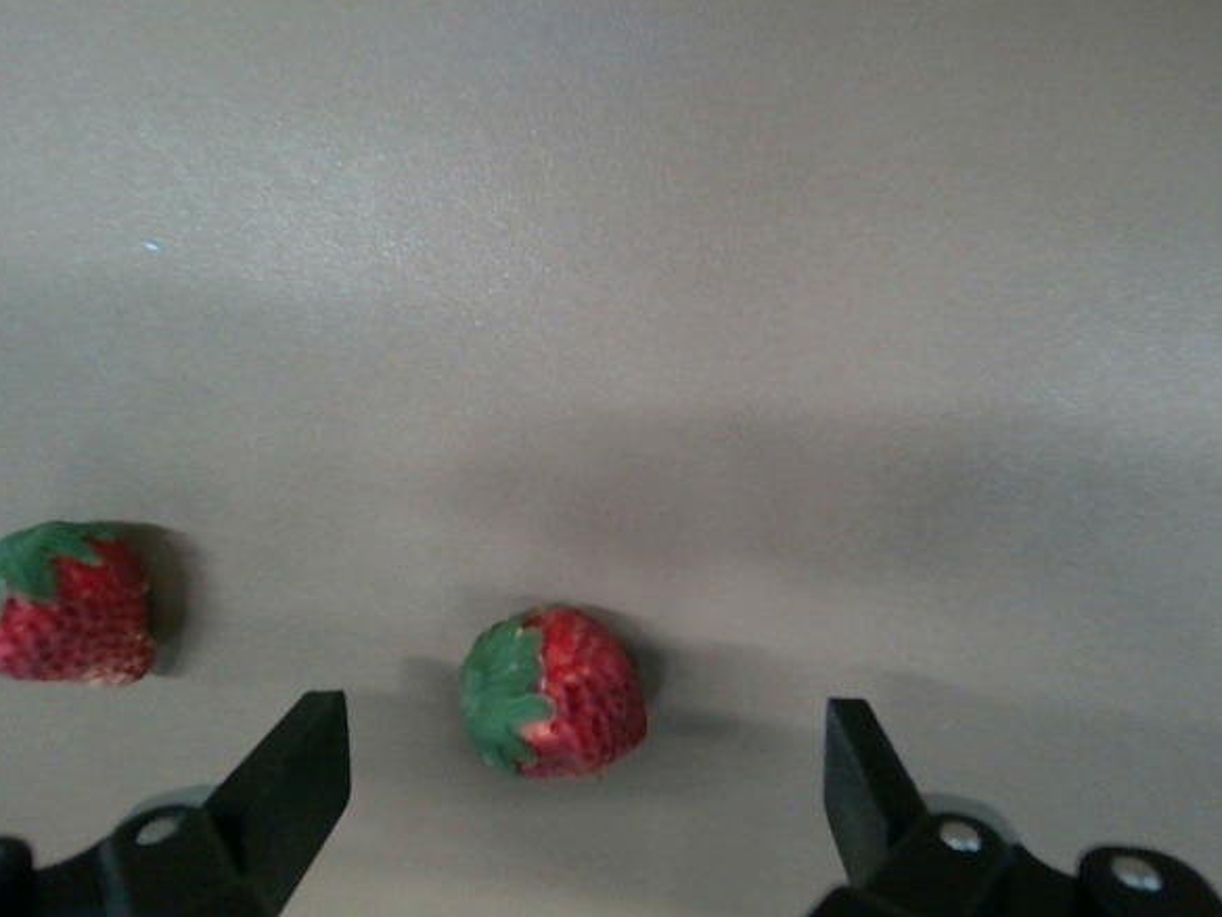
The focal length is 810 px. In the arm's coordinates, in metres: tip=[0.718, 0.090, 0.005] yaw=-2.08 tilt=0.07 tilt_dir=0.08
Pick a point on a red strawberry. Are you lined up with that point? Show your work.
Red strawberry: pixel (59, 591)
Going straight down, the gripper lands at: (594, 712)
Gap right in the picture: about -0.098 m
Gap up in the picture: about 0.029 m
Picture right, in the arm's axes = (cos(yaw), sin(yaw)) = (cos(-2.08), sin(-2.08)) = (-0.487, -0.873)
Picture up, in the arm's axes = (-sin(yaw), cos(yaw)) = (0.873, -0.487)
Move = gap right * picture right + gap up * picture up = -0.098 * (-0.487, -0.873) + 0.029 * (0.873, -0.487) = (0.073, 0.071) m
New position = tip + move = (0.718, 0.090) + (0.073, 0.071) = (0.791, 0.161) m
Distance to move = sqrt(0.073^2 + 0.071^2) = 0.102 m
Lined up (within 0.02 m)? 0.102 >= 0.02, so no
